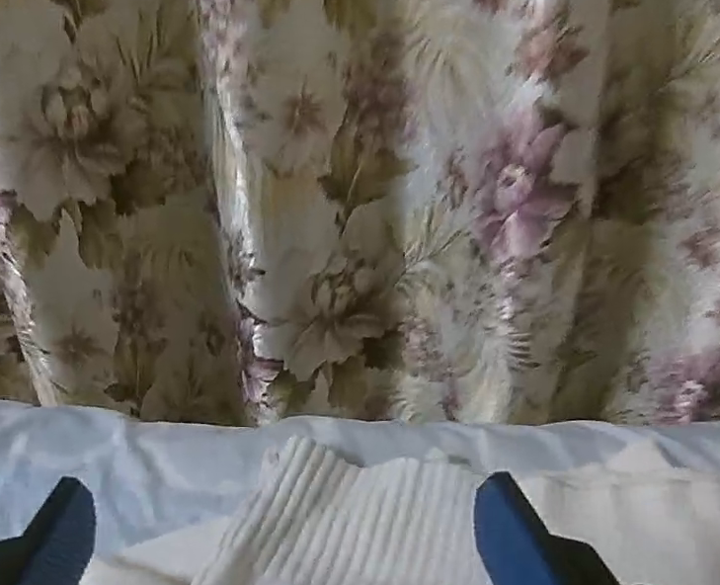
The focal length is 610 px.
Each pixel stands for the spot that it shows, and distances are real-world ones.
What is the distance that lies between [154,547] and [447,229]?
1.210ft

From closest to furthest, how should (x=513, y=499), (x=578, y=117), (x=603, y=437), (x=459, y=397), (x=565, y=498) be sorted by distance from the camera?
(x=513, y=499), (x=565, y=498), (x=603, y=437), (x=578, y=117), (x=459, y=397)

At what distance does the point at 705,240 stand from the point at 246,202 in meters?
0.398

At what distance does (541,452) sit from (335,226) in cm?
28.4

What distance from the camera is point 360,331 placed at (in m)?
0.613

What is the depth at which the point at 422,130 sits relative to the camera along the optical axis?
20.30 inches

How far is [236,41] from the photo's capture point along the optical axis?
418 millimetres

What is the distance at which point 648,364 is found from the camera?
1.851 ft

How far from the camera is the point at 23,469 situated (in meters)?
0.312

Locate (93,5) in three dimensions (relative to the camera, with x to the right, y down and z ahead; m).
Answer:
(-0.218, -0.248, 0.439)

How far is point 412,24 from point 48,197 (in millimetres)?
335

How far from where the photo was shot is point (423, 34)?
1.546ft

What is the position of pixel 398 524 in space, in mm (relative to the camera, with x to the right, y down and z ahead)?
(21, 114, 288)

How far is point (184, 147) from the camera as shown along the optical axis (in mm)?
547

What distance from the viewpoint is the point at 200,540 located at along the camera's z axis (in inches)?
10.53

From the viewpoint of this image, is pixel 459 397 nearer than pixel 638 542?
No

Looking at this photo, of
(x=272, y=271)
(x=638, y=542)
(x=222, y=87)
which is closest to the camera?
(x=638, y=542)

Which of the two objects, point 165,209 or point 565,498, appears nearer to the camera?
point 565,498

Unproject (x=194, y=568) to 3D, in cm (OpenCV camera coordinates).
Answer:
(-7.5, 12.9, 25.5)

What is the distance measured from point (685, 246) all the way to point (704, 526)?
11.62 inches

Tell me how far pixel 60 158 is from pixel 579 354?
0.526 metres

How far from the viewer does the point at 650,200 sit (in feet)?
1.701
